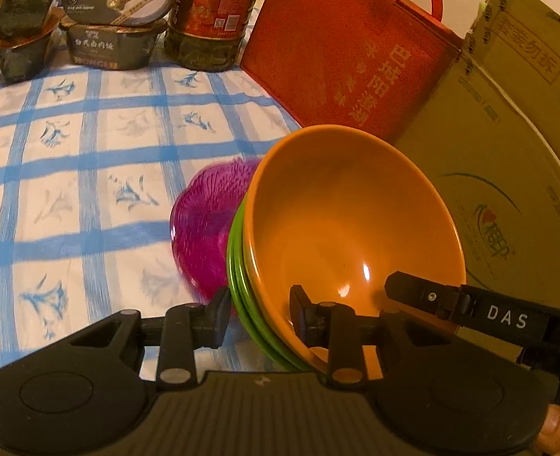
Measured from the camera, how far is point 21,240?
22.5cm

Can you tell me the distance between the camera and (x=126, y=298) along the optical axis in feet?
0.829

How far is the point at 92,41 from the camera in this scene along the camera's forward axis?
338 millimetres

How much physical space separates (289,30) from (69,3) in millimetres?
384

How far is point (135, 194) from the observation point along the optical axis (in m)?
0.310

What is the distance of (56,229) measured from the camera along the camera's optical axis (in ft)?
0.824

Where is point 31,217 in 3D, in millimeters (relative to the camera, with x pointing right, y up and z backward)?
(-277, 10, -242)

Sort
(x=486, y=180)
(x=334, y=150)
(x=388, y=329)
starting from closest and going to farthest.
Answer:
(x=388, y=329)
(x=334, y=150)
(x=486, y=180)

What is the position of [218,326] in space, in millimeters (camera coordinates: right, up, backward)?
(-22, -36, -102)

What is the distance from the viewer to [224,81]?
0.481 meters

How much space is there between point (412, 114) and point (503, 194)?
170 millimetres

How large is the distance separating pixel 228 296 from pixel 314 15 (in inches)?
16.76

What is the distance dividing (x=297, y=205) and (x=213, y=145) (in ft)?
0.818

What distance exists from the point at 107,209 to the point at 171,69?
313 millimetres

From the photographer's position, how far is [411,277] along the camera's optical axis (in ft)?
0.527

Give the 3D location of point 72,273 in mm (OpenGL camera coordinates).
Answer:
(-207, -47, -239)

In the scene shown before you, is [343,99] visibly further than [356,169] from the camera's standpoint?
Yes

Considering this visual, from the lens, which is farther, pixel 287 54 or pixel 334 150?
pixel 287 54

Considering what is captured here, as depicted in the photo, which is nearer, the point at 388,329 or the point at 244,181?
the point at 388,329

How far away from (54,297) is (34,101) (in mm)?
327

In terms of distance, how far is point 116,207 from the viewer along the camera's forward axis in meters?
0.292

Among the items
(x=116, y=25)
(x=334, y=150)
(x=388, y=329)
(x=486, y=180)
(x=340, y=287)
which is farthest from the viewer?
(x=116, y=25)

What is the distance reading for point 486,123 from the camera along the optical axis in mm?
264
